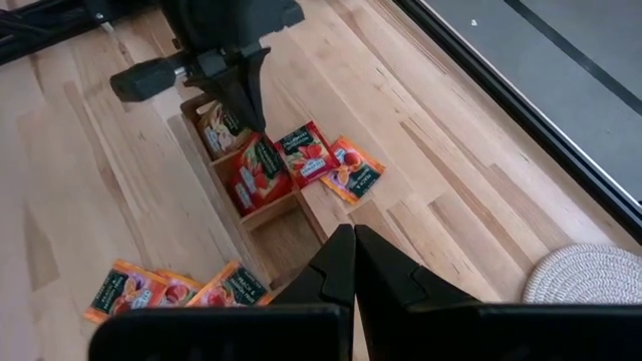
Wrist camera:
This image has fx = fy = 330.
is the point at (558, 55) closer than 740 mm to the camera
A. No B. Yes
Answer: A
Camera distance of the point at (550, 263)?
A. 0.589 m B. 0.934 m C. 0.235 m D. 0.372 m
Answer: D
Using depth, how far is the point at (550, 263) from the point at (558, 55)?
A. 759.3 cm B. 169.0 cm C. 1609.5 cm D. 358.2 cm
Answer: B
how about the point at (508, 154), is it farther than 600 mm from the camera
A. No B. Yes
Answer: A
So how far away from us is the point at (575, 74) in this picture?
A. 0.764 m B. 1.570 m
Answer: B
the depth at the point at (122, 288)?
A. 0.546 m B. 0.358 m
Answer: B
